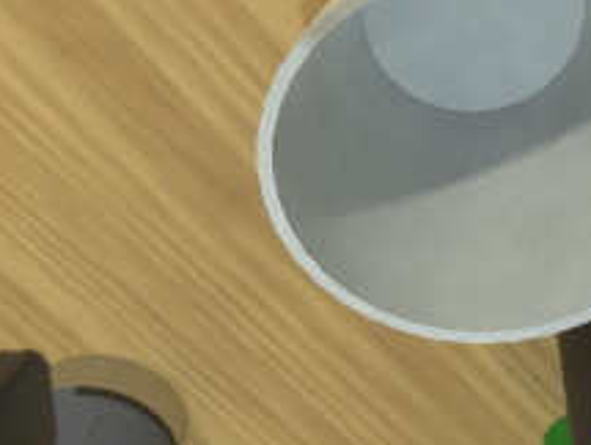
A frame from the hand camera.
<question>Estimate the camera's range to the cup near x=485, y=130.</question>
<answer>approx. 0.278 m</answer>
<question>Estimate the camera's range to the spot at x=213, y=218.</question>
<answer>approx. 0.320 m</answer>
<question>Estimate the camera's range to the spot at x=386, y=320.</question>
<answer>approx. 0.232 m</answer>
